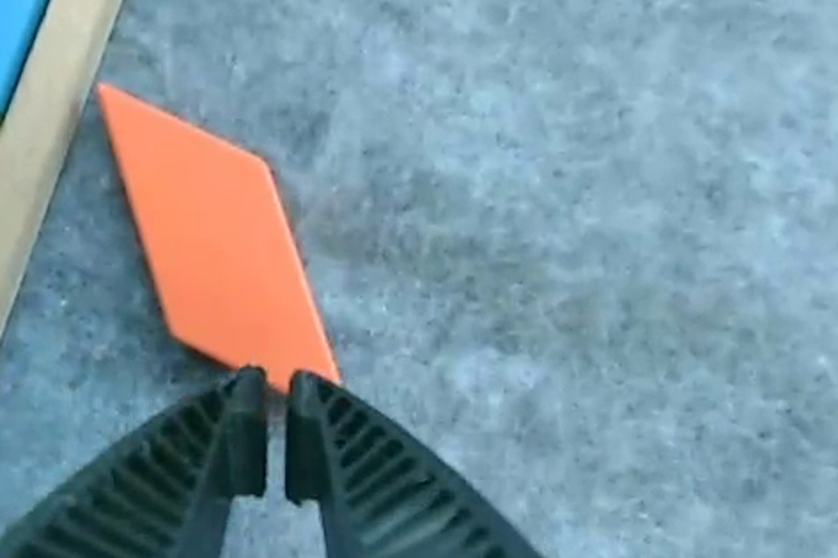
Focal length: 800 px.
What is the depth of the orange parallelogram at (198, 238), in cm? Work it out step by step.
Actual span: about 2.5 cm
Edge pixels: (145, 257), (284, 210)
Apparent span = sqrt((284 - 145)^2 + (257 - 210)^2) = 147 px
Distance from the camera = focal length * actual span / apparent span = 800 * 2.5 / 147 = 13.6 cm
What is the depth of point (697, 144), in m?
0.162
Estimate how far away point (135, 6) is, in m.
0.158
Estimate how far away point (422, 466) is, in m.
0.101
